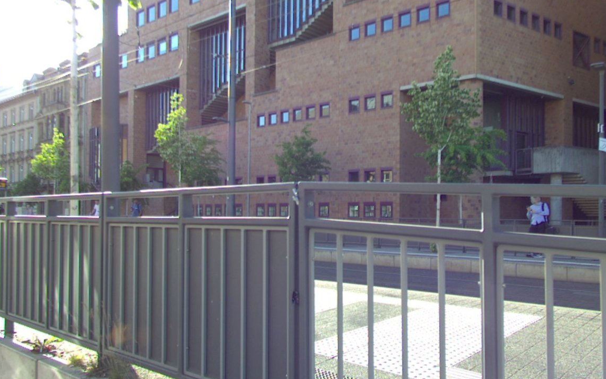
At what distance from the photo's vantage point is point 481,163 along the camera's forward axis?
23.7 m

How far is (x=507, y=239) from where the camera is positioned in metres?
14.2

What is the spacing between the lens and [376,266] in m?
13.3

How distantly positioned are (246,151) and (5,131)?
48996 millimetres

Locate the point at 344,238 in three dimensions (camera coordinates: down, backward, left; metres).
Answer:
(1.60, -17.65, -1.41)

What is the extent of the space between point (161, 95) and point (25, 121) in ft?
94.2

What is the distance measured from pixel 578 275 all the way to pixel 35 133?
6745 cm

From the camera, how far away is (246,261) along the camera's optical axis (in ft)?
50.7

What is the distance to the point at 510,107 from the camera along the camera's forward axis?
31506mm

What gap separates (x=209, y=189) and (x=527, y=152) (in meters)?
33.2

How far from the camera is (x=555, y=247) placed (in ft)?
43.8

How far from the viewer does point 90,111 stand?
55896 millimetres

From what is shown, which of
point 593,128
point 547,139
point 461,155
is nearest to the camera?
point 461,155

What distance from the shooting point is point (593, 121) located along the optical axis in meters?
36.9

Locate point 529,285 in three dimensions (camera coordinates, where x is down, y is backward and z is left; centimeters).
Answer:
(183, -1017, -442)

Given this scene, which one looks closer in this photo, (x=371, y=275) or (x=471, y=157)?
(x=371, y=275)

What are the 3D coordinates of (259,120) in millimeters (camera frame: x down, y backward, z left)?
(-4929, -38889, 3174)

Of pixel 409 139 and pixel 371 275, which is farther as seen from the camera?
pixel 409 139

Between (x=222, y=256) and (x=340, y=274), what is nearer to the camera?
(x=340, y=274)

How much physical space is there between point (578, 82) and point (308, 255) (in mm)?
26821

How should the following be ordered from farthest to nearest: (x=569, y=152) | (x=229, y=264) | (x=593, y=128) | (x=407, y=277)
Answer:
(x=593, y=128), (x=569, y=152), (x=229, y=264), (x=407, y=277)

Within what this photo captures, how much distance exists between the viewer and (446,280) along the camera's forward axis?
10.8 m

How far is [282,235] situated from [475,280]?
953 cm
